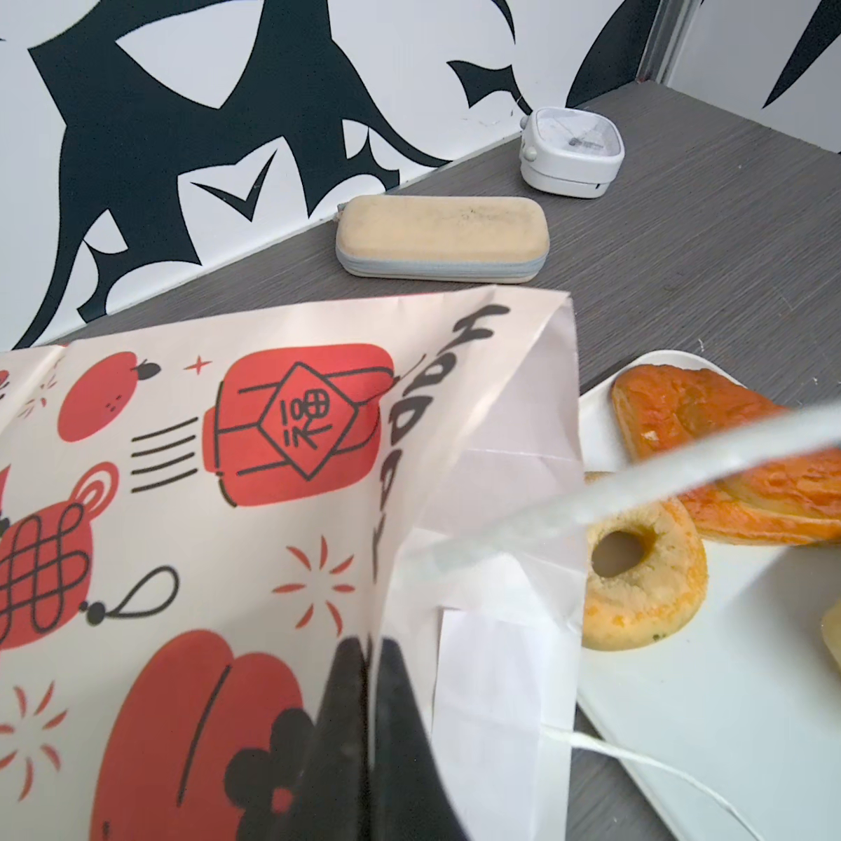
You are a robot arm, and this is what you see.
Operator: Determine whether the small white clock located at <568, 141> is wider than 9 inches. Write 1 for yes and 0 for no.
Robot: 0
Operator: The bag located at <101, 638> — depth? Report lengths in inches. Say it as you would aloud.
Robot: five inches
Operator: How far is the white tray located at <732, 699> from me, looking through this camera? Report lengths in inches. Say it as you would aloud.
Robot: nine inches
